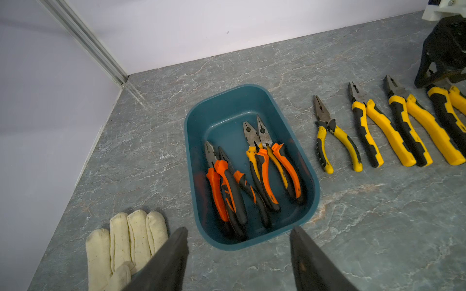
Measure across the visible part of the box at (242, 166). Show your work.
Actual size ≈ 16.4 cm
Edge pixels: (191, 188), (299, 143)
Size in the image = √((299 − 191)² + (188 − 143)²) = 117 px
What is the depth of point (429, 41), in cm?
23.4
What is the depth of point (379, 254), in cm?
20.8
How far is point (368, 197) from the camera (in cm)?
24.0
